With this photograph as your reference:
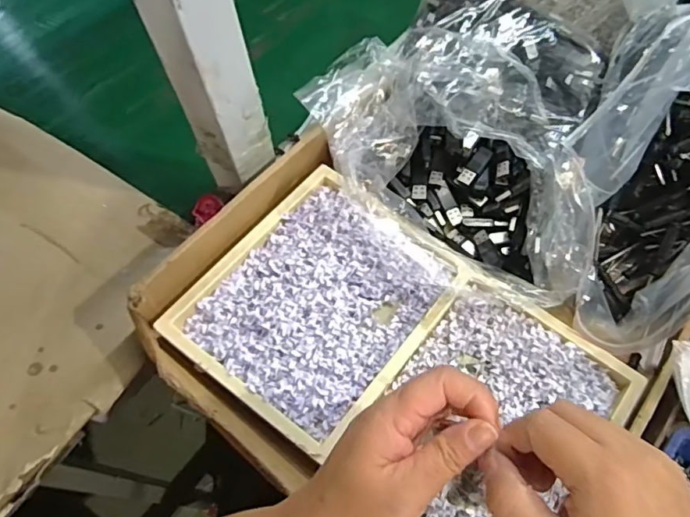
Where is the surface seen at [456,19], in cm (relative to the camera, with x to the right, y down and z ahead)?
(10.3, -21.6, 48.4)

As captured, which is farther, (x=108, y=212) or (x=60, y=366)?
(x=108, y=212)

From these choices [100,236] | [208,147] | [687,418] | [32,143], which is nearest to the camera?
[687,418]

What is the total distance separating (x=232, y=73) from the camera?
0.380 meters

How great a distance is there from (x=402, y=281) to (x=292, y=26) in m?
0.371

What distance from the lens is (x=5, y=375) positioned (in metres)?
0.445

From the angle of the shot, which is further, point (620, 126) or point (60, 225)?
point (60, 225)

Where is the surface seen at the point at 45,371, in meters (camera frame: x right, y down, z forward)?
(-0.228, 0.089, 0.446)

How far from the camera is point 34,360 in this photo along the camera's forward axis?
1.476 ft

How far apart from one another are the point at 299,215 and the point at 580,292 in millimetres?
241

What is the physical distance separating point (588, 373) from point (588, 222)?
117 millimetres

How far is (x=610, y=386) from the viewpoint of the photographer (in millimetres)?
384

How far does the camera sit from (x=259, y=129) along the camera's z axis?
16.92 inches

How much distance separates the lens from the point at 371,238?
0.443 meters

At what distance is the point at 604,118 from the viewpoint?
37.1 centimetres

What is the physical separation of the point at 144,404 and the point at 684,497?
3.748 ft

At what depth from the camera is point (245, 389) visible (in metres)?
0.396

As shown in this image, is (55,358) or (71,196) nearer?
(55,358)

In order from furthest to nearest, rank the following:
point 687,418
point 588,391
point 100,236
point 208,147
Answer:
point 100,236
point 208,147
point 588,391
point 687,418

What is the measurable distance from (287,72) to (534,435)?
0.506 metres

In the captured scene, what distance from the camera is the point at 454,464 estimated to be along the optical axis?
241 millimetres

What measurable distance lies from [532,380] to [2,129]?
544mm

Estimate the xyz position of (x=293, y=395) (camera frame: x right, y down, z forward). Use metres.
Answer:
(-0.036, 0.101, 0.395)
